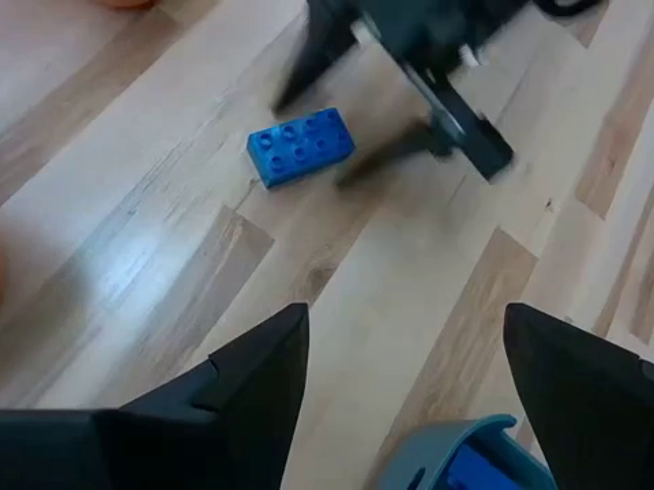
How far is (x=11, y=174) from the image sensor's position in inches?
10.19

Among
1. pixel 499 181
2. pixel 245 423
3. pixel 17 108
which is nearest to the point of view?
pixel 245 423

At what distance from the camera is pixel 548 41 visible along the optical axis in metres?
0.401

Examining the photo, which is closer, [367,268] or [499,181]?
[367,268]

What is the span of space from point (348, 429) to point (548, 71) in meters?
0.357

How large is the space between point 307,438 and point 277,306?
0.271 feet

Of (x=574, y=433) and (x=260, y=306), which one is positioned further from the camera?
(x=260, y=306)

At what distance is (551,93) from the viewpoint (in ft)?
1.271

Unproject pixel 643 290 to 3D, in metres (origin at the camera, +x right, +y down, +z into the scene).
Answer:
(0.282, 0.041, 0.369)

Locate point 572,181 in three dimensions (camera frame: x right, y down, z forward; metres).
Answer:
(0.217, -0.056, 0.372)

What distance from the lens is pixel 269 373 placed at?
0.076 metres

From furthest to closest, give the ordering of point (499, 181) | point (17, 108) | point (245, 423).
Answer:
point (499, 181)
point (17, 108)
point (245, 423)

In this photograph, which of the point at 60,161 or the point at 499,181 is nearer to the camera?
the point at 60,161

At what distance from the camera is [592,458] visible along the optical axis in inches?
2.67

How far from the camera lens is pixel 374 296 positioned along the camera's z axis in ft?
0.986

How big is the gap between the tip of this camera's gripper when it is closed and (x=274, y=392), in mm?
41

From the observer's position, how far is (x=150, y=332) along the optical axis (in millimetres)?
260

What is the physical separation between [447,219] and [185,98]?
201mm

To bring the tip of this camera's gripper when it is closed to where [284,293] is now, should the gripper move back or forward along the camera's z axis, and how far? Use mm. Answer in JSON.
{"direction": "forward", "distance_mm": 177}

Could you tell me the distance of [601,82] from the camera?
410mm

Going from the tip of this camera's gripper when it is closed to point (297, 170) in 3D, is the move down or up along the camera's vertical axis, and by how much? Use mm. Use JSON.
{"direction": "up", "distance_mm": 68}

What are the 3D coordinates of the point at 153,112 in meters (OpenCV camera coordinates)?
(-0.109, -0.084, 0.288)

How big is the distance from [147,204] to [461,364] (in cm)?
23.3

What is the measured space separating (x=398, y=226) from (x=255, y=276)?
0.108 meters

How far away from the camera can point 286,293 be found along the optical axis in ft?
0.936

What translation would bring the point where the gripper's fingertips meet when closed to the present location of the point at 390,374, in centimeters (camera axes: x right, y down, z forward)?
(2.4, 6.7, 18.3)

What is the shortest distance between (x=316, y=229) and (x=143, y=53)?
0.159 m
